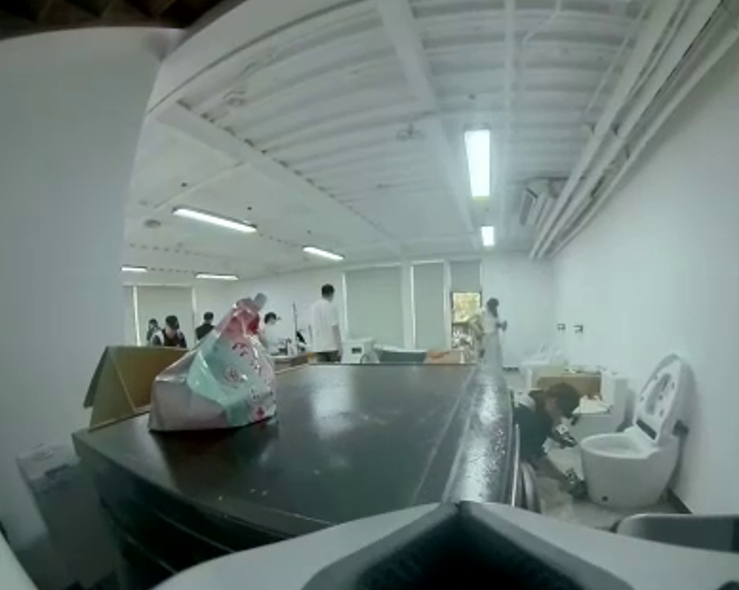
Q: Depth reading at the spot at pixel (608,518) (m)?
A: 1.08
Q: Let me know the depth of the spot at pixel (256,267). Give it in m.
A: 5.62
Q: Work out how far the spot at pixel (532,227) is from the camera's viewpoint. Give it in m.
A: 4.07
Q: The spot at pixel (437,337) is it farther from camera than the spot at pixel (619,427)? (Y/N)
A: Y.
